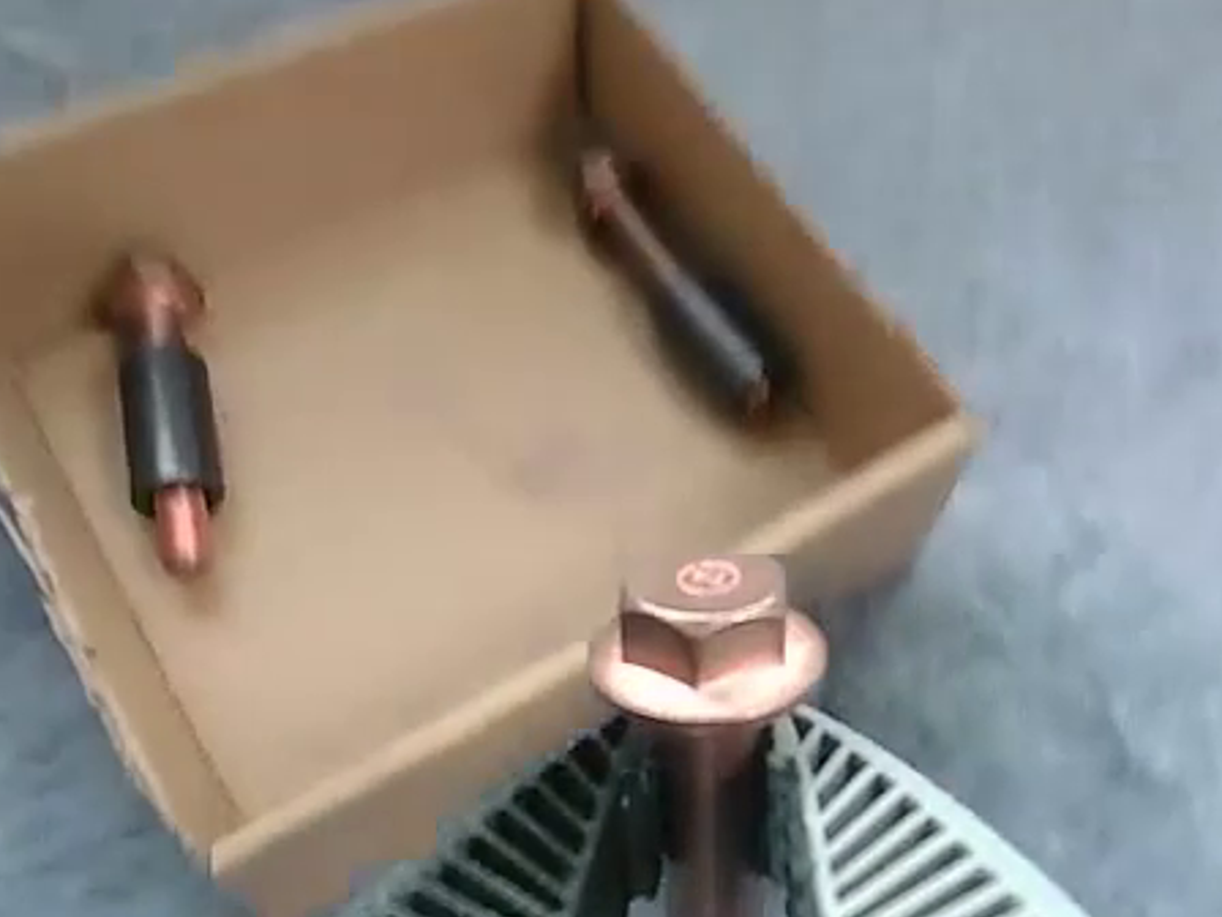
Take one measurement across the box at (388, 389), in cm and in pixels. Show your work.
Actual span ≈ 15.9 cm
Opposite edges: (39, 581), (769, 182)
Span in the image = √((769 − 39)² + (581 − 182)²) = 832 px
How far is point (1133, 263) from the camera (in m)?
0.32
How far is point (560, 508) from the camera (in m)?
0.27
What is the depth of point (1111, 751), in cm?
26.1
